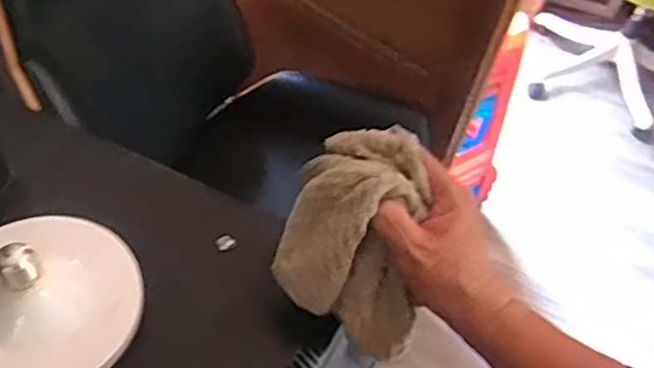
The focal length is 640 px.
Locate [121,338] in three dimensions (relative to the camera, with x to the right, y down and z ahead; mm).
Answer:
(-141, 105, 421)

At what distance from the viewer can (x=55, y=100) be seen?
768mm

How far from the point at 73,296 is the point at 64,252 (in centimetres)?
3.7

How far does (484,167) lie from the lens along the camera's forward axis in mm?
1727

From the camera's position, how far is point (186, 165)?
1.120 m

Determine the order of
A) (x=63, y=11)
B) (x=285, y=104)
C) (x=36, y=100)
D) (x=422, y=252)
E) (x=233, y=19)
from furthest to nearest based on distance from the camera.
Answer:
(x=285, y=104), (x=233, y=19), (x=63, y=11), (x=36, y=100), (x=422, y=252)

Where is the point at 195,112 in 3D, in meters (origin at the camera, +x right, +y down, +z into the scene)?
(-0.231, -0.124, 1.115)

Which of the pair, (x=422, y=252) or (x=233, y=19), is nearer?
(x=422, y=252)

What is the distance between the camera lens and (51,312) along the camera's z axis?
16.65 inches

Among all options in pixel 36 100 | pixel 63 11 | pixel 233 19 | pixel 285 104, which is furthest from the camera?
pixel 285 104

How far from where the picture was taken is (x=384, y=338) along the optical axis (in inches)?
17.08

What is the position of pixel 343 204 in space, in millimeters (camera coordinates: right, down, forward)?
(9, 13, 402)

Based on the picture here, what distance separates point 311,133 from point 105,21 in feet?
1.469

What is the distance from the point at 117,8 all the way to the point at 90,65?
0.101 metres

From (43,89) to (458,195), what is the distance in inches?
21.91

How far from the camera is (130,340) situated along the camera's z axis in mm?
425

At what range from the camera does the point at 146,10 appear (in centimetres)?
104.4

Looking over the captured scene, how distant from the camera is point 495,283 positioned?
411 millimetres

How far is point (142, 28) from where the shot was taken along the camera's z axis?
3.446 feet

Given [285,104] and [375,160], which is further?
[285,104]

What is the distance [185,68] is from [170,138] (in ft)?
0.402

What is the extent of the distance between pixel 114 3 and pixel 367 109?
19.37 inches

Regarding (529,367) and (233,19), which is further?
(233,19)
